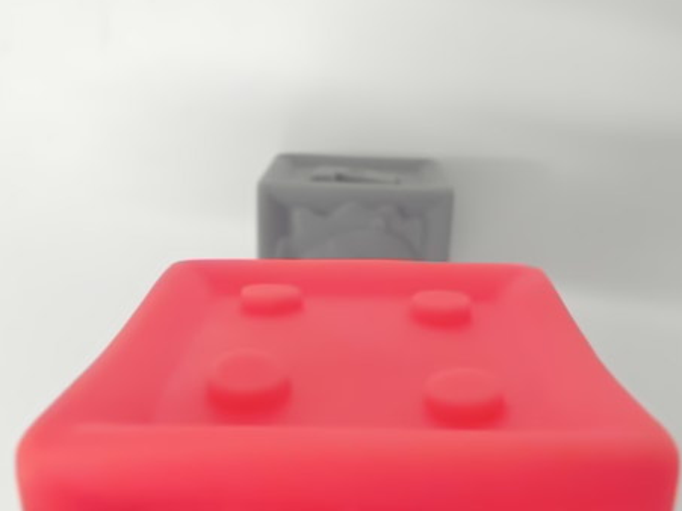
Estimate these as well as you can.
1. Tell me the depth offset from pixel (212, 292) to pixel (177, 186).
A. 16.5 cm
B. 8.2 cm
A
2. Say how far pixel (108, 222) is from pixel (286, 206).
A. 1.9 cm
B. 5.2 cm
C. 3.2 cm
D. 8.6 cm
D
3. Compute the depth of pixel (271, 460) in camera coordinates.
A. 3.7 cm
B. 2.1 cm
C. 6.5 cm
C
